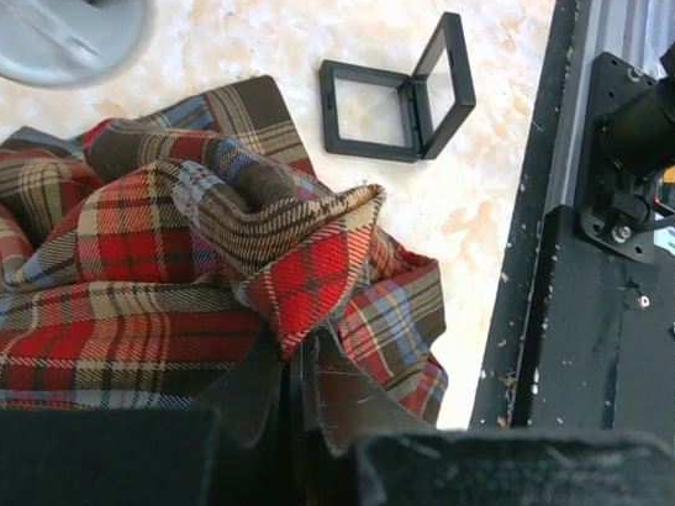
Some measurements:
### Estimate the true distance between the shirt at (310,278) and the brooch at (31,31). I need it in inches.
That's roughly 3.1 inches.

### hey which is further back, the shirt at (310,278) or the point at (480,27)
I'd go with the point at (480,27).

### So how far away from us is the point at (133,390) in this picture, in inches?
The camera is 5.6 inches from the point at (133,390).

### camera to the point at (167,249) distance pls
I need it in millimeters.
Somewhere near 157 millimeters.

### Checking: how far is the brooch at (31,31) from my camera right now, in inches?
That's 4.2 inches.

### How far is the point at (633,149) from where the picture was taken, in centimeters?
I'd estimate 43.1 centimeters.

